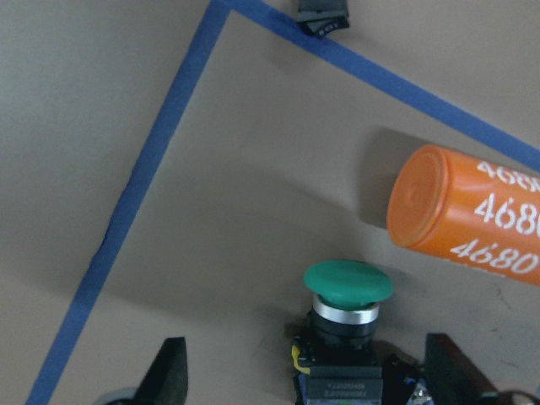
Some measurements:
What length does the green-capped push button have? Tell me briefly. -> Approximately 0.036 meters.
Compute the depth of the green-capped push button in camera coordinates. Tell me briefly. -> The green-capped push button sits about 0.161 meters away.
